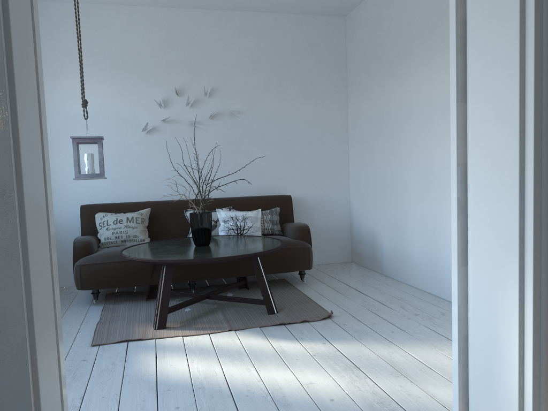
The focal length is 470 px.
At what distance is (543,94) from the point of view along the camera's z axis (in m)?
1.30

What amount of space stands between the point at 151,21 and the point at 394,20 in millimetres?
2418

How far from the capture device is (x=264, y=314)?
358 centimetres

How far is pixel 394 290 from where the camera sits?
13.6ft

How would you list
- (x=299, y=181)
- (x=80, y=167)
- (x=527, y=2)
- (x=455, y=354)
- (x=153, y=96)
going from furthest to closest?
1. (x=299, y=181)
2. (x=153, y=96)
3. (x=80, y=167)
4. (x=455, y=354)
5. (x=527, y=2)

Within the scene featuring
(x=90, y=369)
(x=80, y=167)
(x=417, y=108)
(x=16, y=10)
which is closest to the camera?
(x=16, y=10)

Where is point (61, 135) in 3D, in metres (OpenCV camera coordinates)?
(-2.10, -0.78, 4.70)

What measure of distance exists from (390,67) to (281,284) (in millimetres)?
2297

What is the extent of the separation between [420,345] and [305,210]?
2.75 meters

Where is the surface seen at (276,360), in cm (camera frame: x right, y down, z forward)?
(1, 83, 268)

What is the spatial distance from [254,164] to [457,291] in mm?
3767

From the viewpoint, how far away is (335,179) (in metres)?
5.47

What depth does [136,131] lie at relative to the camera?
4.88 meters

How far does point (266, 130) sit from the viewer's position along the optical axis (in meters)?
5.22

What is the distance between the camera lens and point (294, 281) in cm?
465

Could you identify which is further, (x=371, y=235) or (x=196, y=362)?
(x=371, y=235)

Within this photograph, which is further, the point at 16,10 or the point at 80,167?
the point at 80,167

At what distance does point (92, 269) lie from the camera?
3953mm

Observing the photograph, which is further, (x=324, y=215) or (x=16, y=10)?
(x=324, y=215)

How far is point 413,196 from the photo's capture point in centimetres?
419

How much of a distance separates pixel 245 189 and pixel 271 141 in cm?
61

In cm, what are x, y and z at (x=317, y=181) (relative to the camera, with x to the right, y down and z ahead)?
(49, -38, 541)

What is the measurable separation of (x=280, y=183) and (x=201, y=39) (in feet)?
5.71
